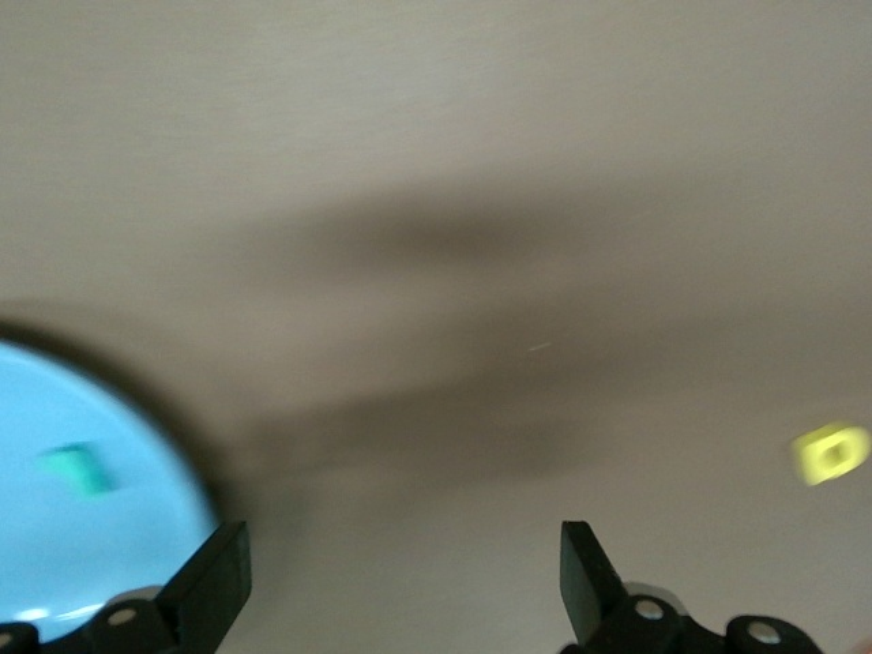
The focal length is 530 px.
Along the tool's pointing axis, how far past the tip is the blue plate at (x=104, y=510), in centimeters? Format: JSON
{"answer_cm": 6.5}

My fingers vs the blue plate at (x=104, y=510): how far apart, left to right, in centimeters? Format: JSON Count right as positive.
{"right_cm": -13.8}

